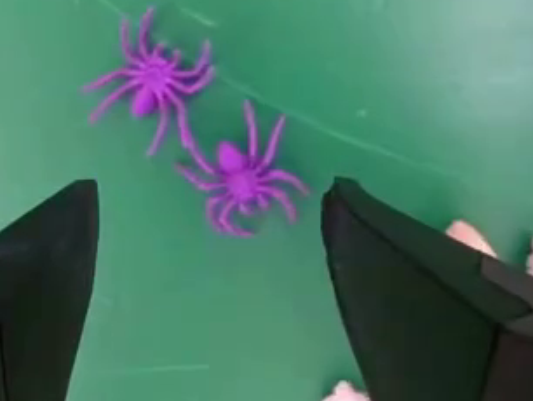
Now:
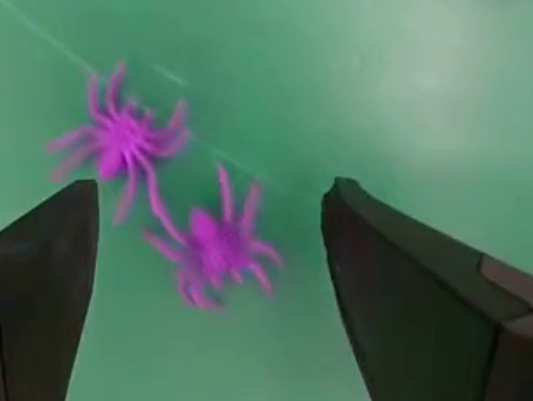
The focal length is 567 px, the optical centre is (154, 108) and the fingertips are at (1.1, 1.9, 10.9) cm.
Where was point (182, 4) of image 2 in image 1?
out of view
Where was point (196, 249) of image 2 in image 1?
[224, 179]
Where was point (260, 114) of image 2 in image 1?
[284, 51]
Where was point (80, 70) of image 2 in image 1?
[114, 15]
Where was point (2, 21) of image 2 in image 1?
out of view
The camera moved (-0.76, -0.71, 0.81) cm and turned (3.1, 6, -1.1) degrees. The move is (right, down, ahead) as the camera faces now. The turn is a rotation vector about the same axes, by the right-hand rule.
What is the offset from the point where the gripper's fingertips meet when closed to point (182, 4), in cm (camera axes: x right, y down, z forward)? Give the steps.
Same point in image 1: out of view, so can't triangulate
Estimated depth ≈ 13.1 cm
Right of the camera = (x - centre x) × depth / focal length = (182 - 154) × 13.1 / 567 = 0.6 cm
Down from the camera = (y - centre y) × depth / focal length = (4 - 108) × 13.1 / 567 = -2.4 cm
Offset = (right, down, depth) - fingertips = (0.6, -2.4, 13.1) - (1.1, 1.9, 10.9) = (-0.5, -4.3, 2.2) cm
Is that point where the fingertips would close? no
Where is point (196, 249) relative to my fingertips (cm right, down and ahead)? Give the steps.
Same point in image 1: (224, 179)
Lens distortion: small
Corrected for the turn = (224, 179) rotated by (-3.1, -6, 1.1) degrees = (163, 211)
Shift in y = 211 - 249 = -38 px
Pixels from centre = 211 - 108 = 103 px
Depth = (focal length × move down - pixels from centre × move ahead) / shift = (567 × (-0.71) - 103 × 0.81) / (-38) = (-402.57 - 83.43) / (-38) = -486 / (-38) = 12.8 cm
Right of the camera = (x - centre x) × depth / focal length = (196 - 154) × 12.8 / 567 = 0.9 cm
Down from the camera = (y - centre y) × depth / focal length = (249 - 108) × 12.8 / 567 = 3.2 cm
Offset = (right, down, depth) - fingertips = (0.9, 3.2, 12.8) - (1.1, 1.9, 10.9) = (-0.2, 1.3, 1.9) cm
Is that point where the fingertips would close? no
